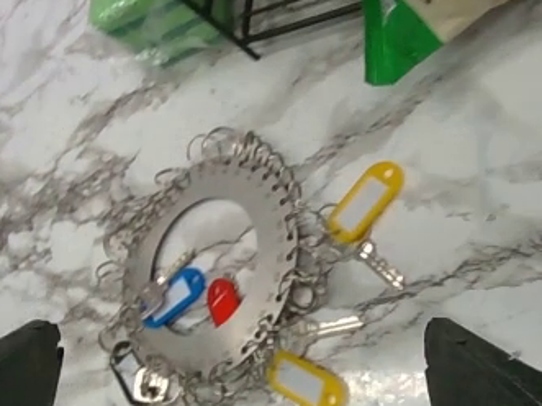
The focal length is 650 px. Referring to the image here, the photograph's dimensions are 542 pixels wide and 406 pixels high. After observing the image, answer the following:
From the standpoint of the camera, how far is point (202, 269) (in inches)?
15.37

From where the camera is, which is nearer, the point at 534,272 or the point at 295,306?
the point at 534,272

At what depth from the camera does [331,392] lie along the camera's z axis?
312 millimetres

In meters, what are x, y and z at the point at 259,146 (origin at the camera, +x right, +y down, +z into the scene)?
(-0.007, -0.033, 0.390)

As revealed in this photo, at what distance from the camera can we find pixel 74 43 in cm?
55.9

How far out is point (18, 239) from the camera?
52.1 centimetres

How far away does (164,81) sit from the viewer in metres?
0.468

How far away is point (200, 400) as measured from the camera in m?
0.360

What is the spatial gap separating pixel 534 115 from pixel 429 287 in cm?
9.2

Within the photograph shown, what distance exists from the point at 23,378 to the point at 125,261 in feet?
1.012

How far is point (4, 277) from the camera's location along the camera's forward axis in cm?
51.8

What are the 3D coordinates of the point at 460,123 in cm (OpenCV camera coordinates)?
(9.3, -3.8, 31.8)

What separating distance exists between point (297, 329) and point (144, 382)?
114mm

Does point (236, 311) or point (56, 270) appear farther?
point (56, 270)

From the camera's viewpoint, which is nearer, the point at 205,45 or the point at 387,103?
the point at 387,103

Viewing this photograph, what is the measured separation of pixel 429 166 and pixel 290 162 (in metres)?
0.086

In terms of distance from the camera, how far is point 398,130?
1.108 ft

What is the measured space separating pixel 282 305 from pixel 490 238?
11.3cm

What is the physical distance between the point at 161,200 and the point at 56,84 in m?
0.197

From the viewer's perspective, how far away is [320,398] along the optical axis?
0.315 m

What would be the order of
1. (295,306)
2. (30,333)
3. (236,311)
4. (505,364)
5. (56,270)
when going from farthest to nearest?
(56,270), (236,311), (295,306), (30,333), (505,364)

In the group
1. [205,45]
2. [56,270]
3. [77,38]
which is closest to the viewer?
[205,45]

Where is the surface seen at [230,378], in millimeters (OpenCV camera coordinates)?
(-23, 98, 352)
